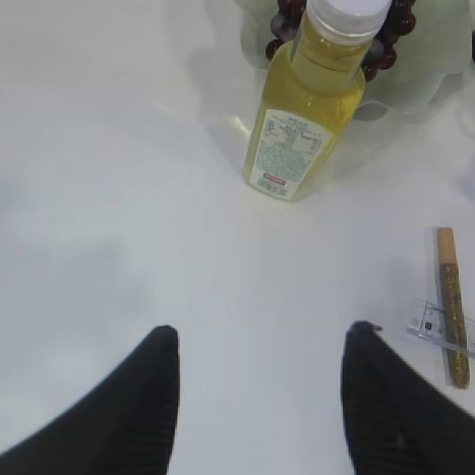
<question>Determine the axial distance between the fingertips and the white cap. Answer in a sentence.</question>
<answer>Ignoring sideways offset, the white cap is ahead of the fingertips along the gripper's axis by 6.5in.</answer>
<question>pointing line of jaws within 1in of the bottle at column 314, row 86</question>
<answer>no</answer>
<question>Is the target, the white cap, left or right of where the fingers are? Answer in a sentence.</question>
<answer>From the hand's current position, the white cap is to the right.</answer>
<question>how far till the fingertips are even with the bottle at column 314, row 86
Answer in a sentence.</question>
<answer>Depth-wise, along the approach, the bottle at column 314, row 86 lies in front of the fingers by 7.9in.</answer>
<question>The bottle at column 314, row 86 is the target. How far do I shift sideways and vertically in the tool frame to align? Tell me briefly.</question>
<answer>Go 1.3in right and 1.8in up.</answer>
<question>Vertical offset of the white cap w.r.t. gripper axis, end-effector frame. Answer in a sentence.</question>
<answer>In the gripper's frame, the white cap sits relative to its pointing line, up or down, at 3.1in up.</answer>
